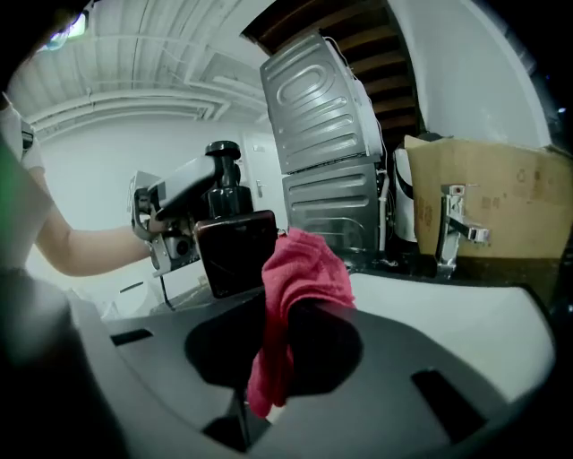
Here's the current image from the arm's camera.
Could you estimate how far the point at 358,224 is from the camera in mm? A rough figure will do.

572

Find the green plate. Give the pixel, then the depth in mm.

Not found

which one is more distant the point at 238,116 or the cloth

point at 238,116

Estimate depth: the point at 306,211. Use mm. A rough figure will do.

737

